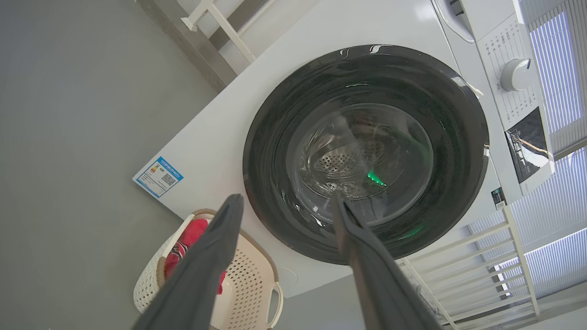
The spot at (300, 237) or the spot at (78, 29), which one's closer? Answer: The spot at (300, 237).
Please estimate how far the spot at (539, 124) lies from the spot at (257, 278). Roughly is fine. Answer: 678 millimeters.
From where the camera is, is the spot at (257, 278) the more distant one compared to the spot at (499, 15)? (Y/N) Answer: Y.
If I'm looking through this camera, how far away is the spot at (147, 277)? Roughly is fine. Answer: 393 millimeters.
Give the depth of the spot at (539, 124) relative to the camera. Roughly is fine. Answer: 408 millimeters.
Estimate how far from the lens the spot at (304, 181) is. Roughly is fine. Answer: 502 millimeters.
From the spot at (147, 277), how far is the spot at (78, 29)? Roughly is fine. Answer: 719 millimeters.
